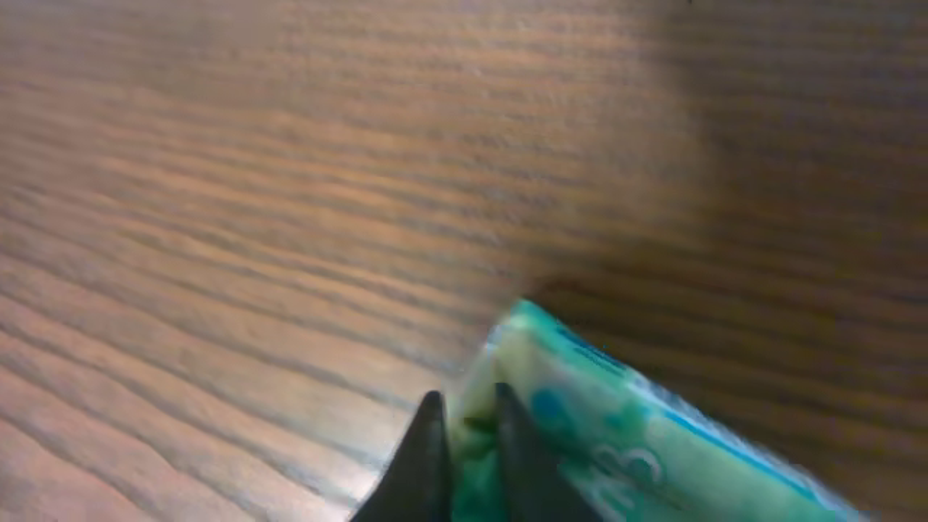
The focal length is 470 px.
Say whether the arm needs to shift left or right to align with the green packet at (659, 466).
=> Right.
